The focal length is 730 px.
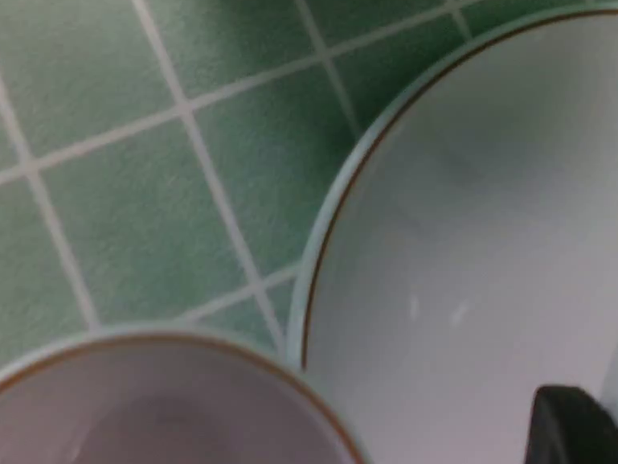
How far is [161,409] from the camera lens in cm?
17.2

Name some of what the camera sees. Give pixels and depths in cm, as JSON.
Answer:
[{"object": "pale blue plate", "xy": [489, 232], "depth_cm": 19.0}, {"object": "pale blue cup", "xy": [128, 448], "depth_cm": 17.2}]

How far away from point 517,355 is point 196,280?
0.278ft

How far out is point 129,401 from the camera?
171mm

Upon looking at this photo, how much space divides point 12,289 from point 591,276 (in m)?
0.147

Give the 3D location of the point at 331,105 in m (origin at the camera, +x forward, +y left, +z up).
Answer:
(0.193, -0.006, 0.033)

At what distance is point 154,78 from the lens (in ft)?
0.611

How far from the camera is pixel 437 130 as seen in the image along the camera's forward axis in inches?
7.15

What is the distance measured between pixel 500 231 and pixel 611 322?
3.9 cm

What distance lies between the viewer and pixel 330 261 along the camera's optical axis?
0.560 ft

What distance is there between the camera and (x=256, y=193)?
0.616ft

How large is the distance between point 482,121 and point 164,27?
0.084 metres

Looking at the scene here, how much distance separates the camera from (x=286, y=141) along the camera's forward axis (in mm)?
190

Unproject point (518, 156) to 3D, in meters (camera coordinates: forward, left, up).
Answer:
(0.191, -0.055, 0.020)

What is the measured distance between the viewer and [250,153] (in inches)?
7.41
